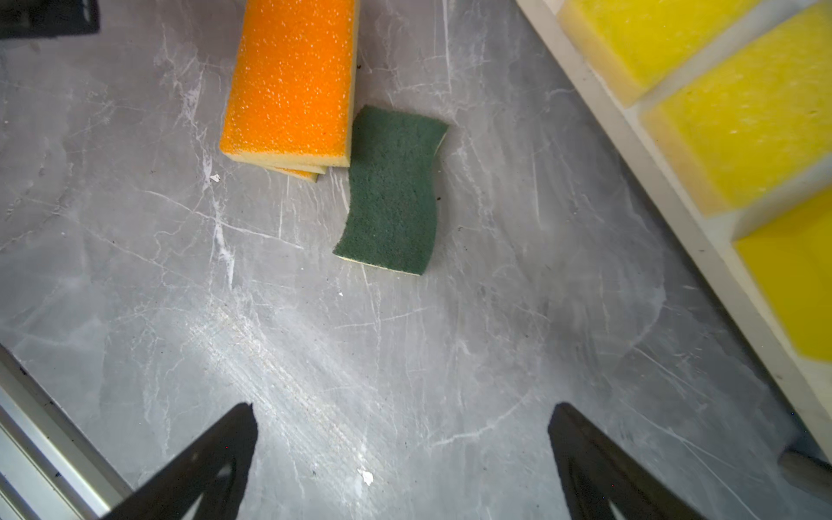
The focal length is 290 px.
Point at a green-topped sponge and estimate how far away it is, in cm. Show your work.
Location: (391, 193)
Endpoints: (381, 267), (405, 112)
Apparent span = √((405 − 381)² + (267 − 112)²) = 157 px
Real span ≈ 11.2 cm
Depth = focal length × real span / apparent span = 290 × 11.2 / 157 = 20.7 cm
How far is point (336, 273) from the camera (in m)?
0.233
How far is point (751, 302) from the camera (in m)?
0.168
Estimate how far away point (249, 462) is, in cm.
9.1
